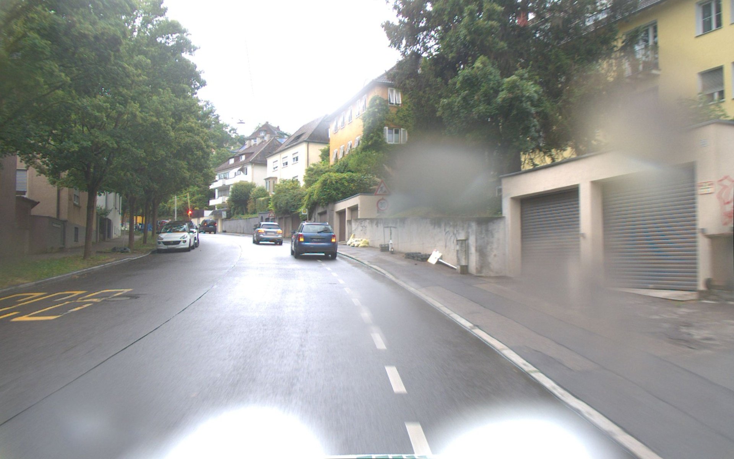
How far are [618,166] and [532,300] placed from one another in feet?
11.5

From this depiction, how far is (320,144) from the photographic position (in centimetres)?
7942

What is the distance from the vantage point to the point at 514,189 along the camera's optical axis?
17.0 m

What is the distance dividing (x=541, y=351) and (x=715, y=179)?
5748 millimetres

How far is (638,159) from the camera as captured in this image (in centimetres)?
1272

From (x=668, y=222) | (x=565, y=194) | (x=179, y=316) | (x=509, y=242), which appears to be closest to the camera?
(x=179, y=316)

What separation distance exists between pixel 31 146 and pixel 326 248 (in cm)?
1079

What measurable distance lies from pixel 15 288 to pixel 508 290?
37.2ft

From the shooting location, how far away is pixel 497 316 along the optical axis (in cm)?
1019

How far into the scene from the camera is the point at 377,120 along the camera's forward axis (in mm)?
52934

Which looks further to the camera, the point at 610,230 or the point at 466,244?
the point at 466,244

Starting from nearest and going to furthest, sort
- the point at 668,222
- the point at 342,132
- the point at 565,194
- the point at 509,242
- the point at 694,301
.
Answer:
1. the point at 694,301
2. the point at 668,222
3. the point at 565,194
4. the point at 509,242
5. the point at 342,132

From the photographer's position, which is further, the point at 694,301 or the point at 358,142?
the point at 358,142

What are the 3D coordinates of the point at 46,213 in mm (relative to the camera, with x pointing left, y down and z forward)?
(17072, -613, 32214)

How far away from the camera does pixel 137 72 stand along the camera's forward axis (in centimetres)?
1612

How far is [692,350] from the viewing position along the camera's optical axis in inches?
280

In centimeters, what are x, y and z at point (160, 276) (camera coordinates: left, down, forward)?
(588, 134, 1710)

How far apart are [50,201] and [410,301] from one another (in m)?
26.3

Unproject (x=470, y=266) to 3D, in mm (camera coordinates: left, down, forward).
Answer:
(-2837, 1121, 17970)

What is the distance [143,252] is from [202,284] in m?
18.5

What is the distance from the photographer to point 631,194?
13.2 meters

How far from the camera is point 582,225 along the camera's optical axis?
1427 cm

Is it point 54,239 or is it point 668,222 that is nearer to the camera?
point 668,222
